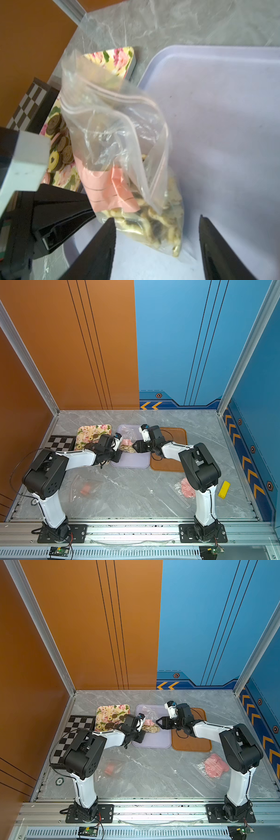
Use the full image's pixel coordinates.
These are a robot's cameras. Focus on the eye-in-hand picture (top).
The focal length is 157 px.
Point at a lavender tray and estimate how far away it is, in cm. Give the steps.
Location: (253, 121)
Edges: (187, 252), (271, 47)
Size in the image = sqrt((271 - 187)**2 + (252 - 47)**2) = 222 px
True size ~ 20.1 cm
Depth = focal length * true size / size in the image = 157 * 20.1 / 222 = 14.2 cm
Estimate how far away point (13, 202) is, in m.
0.146
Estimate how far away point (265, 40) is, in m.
0.173
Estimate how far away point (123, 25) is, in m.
0.354
